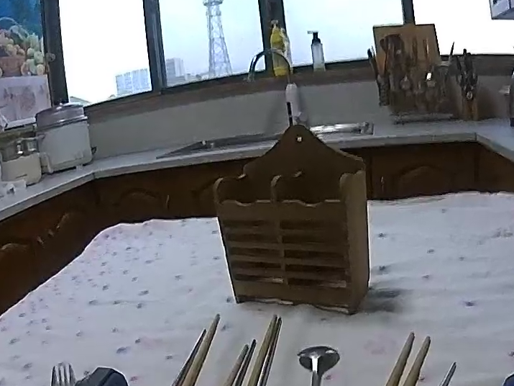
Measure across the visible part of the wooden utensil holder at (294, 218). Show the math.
Actual size ≈ 17.9 cm
Opposite edges: (288, 128), (293, 302)
Size in pixels = √((293 − 288)² + (302 − 128)²) = 174 px
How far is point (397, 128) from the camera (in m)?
1.47
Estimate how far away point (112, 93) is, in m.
2.03
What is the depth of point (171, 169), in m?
1.43
